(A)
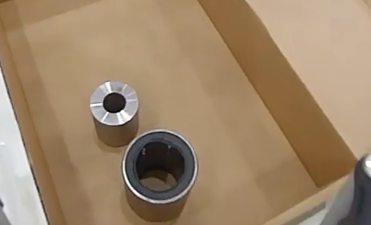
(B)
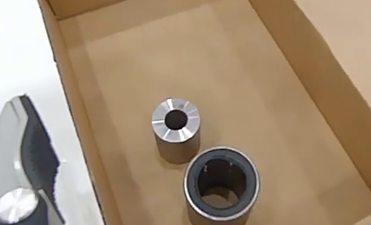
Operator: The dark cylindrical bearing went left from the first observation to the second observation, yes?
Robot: No
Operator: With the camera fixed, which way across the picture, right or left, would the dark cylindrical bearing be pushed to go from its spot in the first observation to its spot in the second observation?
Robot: Right
